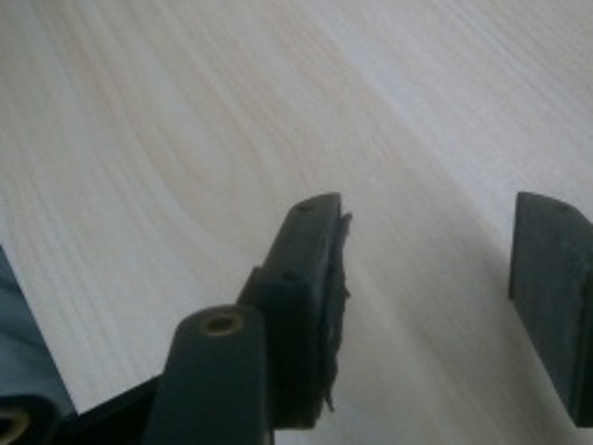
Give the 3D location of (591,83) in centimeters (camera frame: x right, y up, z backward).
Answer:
(7.6, 3.6, -12.5)

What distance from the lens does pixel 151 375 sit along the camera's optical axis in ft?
0.464

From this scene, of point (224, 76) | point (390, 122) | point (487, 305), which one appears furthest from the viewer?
point (224, 76)

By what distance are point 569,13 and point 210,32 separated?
0.346ft

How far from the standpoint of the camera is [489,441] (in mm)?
112

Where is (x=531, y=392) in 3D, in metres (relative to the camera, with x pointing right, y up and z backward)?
(0.052, -0.038, -0.112)

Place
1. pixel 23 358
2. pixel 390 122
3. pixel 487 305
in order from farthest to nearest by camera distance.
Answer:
pixel 23 358, pixel 390 122, pixel 487 305

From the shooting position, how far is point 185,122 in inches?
6.28

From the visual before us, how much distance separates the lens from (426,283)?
125 millimetres

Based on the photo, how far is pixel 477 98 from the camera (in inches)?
5.26

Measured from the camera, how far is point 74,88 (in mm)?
175

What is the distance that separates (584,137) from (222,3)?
0.115m

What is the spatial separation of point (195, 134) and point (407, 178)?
0.063 m

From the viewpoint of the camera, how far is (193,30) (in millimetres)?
168

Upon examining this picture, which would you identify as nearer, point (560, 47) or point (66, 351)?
point (560, 47)

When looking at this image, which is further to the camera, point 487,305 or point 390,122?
point 390,122

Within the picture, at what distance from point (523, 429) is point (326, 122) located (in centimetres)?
9.1

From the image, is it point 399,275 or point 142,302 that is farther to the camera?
point 142,302

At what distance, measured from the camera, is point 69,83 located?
176mm

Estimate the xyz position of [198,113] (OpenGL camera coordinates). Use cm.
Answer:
(-2.8, 3.2, -15.9)

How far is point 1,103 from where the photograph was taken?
18.1cm

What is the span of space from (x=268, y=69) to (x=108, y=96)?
0.051 metres

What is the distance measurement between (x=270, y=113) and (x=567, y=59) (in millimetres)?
82
